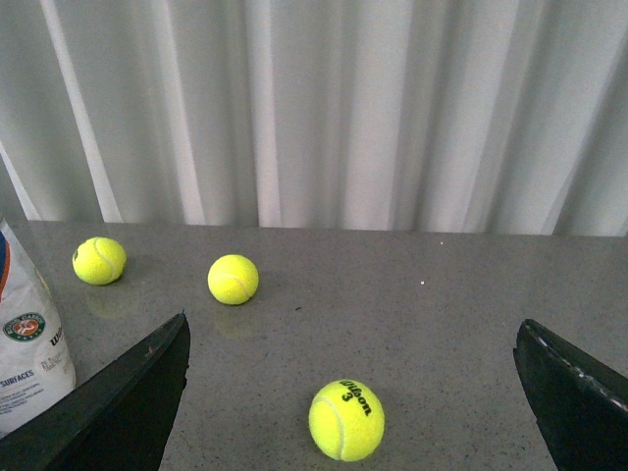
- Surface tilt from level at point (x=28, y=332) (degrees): 87
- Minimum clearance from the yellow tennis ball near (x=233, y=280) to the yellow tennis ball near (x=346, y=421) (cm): 20.3
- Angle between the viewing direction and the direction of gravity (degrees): 60
